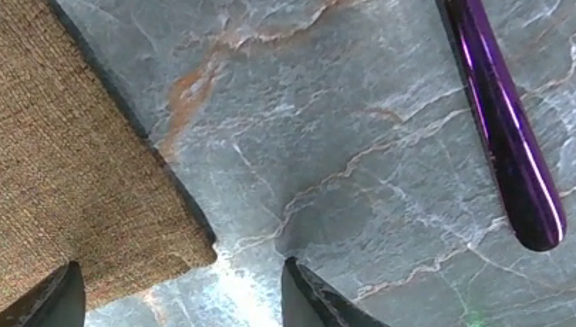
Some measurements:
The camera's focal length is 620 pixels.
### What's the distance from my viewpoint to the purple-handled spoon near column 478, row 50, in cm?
About 12.4 cm.

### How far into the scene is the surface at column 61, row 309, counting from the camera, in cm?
About 11.3 cm.

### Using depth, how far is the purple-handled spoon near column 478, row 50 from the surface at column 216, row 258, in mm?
Estimated: 74 mm.

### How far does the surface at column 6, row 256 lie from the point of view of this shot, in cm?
About 14.5 cm from the camera.

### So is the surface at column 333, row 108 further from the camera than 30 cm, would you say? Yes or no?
No.

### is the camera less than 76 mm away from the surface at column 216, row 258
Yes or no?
No.

